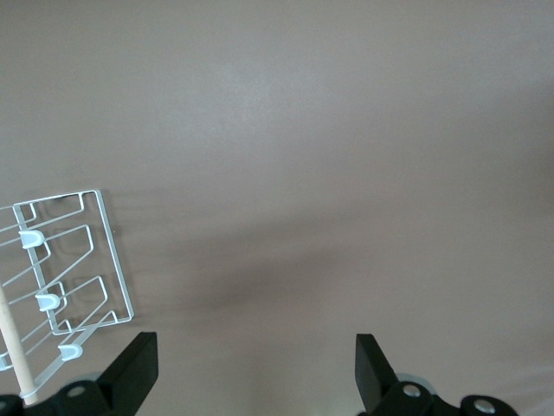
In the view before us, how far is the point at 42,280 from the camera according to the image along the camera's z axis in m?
0.549

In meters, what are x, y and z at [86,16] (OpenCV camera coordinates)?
(-0.280, -0.283, 0.483)

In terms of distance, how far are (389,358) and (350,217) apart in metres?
0.278

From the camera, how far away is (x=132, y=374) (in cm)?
12.3

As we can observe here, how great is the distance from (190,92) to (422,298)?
0.523 metres

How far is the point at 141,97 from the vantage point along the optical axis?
1.664ft

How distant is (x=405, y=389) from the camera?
0.104m

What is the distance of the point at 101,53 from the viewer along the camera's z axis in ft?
1.617

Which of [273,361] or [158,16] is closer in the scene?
[158,16]

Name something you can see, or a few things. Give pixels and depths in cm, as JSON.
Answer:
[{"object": "rack", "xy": [74, 260], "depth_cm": 54.8}]

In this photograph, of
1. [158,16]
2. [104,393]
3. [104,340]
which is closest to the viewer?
[104,393]

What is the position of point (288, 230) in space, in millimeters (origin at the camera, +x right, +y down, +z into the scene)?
(15, 32, 559)

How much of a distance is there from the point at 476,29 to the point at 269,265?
0.499m

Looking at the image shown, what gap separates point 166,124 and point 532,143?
0.603m

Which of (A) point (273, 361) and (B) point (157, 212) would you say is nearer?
(B) point (157, 212)

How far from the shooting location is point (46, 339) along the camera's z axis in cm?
56.1

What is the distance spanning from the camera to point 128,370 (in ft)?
0.396

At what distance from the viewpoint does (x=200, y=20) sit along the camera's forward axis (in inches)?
19.41
